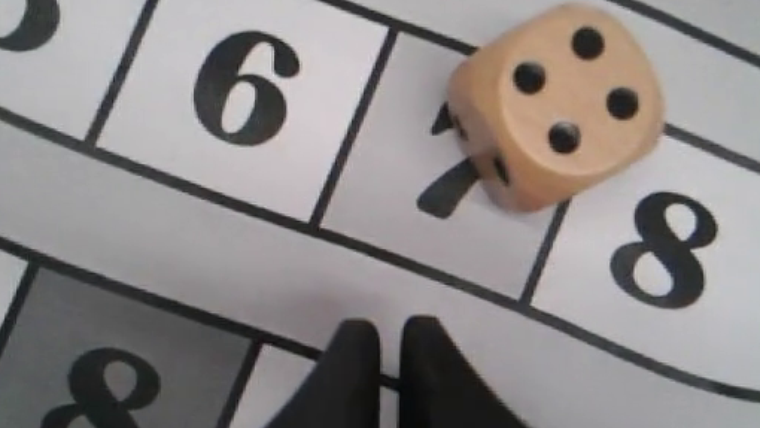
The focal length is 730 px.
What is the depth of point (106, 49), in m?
0.147
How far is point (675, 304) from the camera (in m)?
0.150
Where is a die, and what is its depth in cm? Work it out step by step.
Pixel: (555, 105)
Endpoints: (464, 151), (646, 60)
Size in the image = sqrt((646 - 464)^2 + (151 - 60)^2) = 203 px
Physical size ≈ 3.7 cm
Distance = focal length * physical size / size in the image = 730 * 3.7 / 203 = 13.3 cm
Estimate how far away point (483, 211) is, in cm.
14.9
